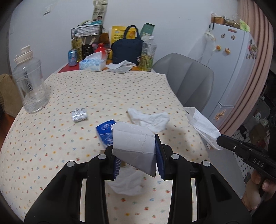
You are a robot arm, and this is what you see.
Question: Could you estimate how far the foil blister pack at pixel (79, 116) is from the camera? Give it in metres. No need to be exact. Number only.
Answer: 0.25

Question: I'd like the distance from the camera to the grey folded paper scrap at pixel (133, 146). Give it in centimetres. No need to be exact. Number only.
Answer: 9

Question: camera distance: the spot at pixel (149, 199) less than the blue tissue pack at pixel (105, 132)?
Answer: yes

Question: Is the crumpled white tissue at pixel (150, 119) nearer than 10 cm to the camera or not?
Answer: no

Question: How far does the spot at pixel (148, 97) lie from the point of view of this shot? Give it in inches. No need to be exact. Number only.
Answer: 16

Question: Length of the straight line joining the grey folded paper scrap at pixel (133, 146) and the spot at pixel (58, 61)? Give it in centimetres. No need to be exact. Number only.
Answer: 120

